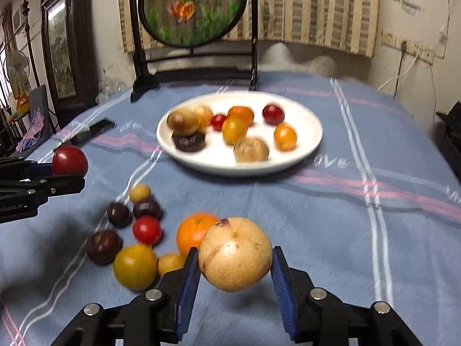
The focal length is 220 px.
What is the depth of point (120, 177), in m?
0.284
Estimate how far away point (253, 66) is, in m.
0.482
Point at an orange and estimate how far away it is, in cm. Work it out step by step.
Location: (194, 232)
Opposite edges: (179, 250), (206, 212)
Apparent size = √((206 − 179)² + (250 − 212)²) = 47 px
Real size ≈ 4.0 cm
Depth = focal length × real size ÷ apparent size = 220 × 4.0 ÷ 47 = 18.7 cm
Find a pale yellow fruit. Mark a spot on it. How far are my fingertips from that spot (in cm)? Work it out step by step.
Where the fingertips would meet: pixel (238, 258), depth ≈ 12.9 cm
Pale yellow fruit: pixel (235, 254), depth ≈ 10.1 cm
Ahead = object depth − fingertip depth = 10.1 − 12.9 = -2.8 cm
Right of the fingertips ≈ -0.2 cm
Down from the fingertips ≈ -1.0 cm
Distance = √(ahead² + right² + down²) = √((-2.8)² + (-0.2)² + (-1.0)²) = 3.0 cm
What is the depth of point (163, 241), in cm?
20.8
